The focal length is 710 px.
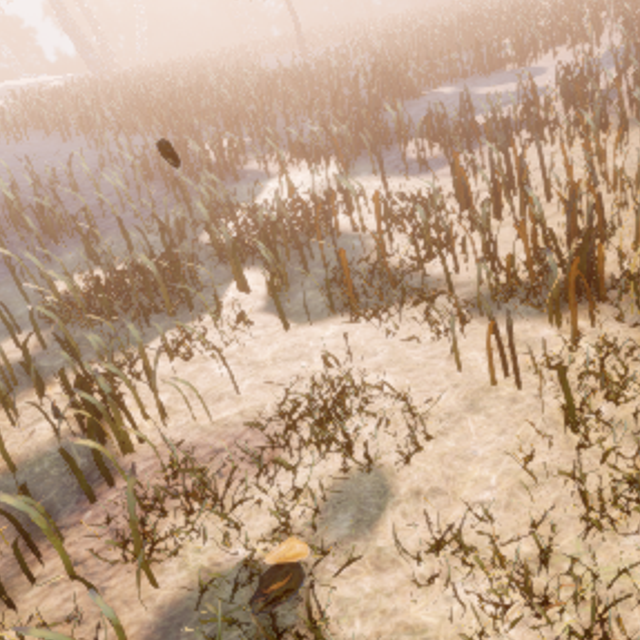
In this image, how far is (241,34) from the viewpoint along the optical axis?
64.1 metres

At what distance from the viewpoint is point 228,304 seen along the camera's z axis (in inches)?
422

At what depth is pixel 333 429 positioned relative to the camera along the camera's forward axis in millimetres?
7574

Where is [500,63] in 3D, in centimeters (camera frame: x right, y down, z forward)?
(616, -868, 2324)

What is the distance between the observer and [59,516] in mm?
7492

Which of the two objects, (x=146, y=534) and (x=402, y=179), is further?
(x=402, y=179)

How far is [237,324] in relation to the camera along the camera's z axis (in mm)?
10161

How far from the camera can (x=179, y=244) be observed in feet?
43.3

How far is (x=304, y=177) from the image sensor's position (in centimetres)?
1579

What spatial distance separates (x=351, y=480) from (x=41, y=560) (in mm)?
2815

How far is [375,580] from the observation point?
5.59 metres

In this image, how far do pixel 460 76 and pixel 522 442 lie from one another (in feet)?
59.5

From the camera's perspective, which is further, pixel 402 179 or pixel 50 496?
pixel 402 179

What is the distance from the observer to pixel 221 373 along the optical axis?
9.09 meters

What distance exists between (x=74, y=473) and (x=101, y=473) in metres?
0.30

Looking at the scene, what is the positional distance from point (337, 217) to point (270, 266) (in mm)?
1988

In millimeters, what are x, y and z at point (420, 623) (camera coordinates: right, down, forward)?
(745, 2165, 5103)

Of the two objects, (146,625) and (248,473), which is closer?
(146,625)

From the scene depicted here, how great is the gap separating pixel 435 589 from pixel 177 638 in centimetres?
199

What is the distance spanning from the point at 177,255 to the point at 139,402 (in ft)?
14.4

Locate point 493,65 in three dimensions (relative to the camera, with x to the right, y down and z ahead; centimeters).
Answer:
(581, -843, 2279)

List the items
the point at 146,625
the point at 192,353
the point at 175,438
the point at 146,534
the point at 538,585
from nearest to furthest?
the point at 538,585, the point at 146,625, the point at 146,534, the point at 175,438, the point at 192,353

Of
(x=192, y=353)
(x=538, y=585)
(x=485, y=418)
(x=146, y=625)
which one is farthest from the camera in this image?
(x=192, y=353)
